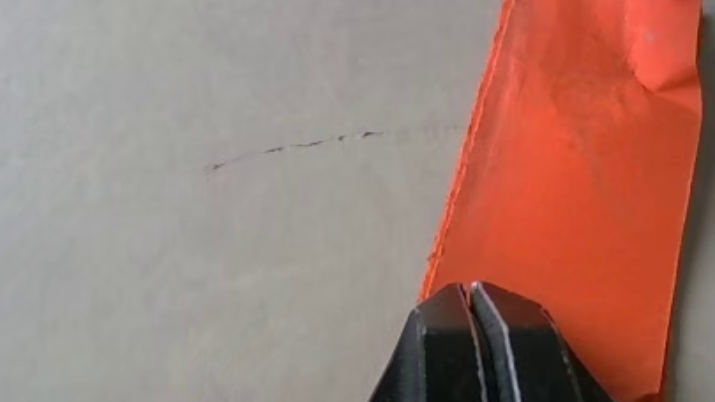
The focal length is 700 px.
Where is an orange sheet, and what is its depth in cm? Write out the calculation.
Pixel: (569, 194)
Opposite edges: (455, 177), (687, 205)
Size in pixels = √((687 − 455)² + (205 − 177)²) = 234 px
Physical size ≈ 3.7 cm
Distance from the camera = focal length × physical size ÷ size in pixels = 700 × 3.7 ÷ 234 = 11.1 cm
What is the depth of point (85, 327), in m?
0.11
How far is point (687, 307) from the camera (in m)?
0.10
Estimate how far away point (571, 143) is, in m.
0.12
